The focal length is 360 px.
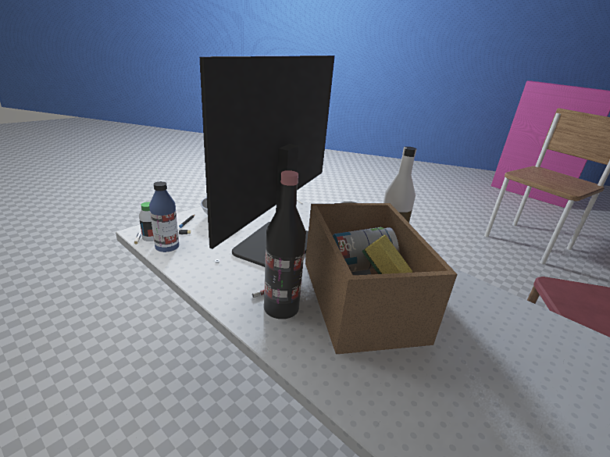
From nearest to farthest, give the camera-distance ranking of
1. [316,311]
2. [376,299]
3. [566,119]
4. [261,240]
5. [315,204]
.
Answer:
[376,299]
[316,311]
[315,204]
[261,240]
[566,119]

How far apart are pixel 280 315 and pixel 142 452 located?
0.73m

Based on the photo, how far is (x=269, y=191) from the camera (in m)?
0.86

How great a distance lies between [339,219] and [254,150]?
0.867ft

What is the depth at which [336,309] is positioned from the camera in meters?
0.66

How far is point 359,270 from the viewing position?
770 millimetres

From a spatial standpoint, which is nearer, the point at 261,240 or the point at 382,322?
the point at 382,322

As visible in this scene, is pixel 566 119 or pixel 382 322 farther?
pixel 566 119

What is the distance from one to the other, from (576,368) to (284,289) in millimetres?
574

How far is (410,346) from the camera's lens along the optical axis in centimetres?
69.6

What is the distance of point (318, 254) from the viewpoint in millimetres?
784

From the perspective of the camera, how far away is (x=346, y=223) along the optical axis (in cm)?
87.5

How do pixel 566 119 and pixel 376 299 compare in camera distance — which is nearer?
pixel 376 299

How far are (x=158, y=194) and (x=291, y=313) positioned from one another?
0.43m

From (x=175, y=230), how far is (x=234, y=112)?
0.40m

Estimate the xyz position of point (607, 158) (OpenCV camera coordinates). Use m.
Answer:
(1.827, -0.424, 2.169)

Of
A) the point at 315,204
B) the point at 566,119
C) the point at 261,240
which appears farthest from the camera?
the point at 566,119

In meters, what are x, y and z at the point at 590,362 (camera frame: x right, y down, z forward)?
(0.556, 0.261, 0.699)

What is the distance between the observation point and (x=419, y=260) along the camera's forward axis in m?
0.73

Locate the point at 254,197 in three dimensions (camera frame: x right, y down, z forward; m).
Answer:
(-0.113, -0.069, 0.797)

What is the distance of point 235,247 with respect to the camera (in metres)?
0.95

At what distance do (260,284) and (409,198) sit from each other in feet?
1.36

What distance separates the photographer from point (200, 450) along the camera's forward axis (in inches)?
42.86
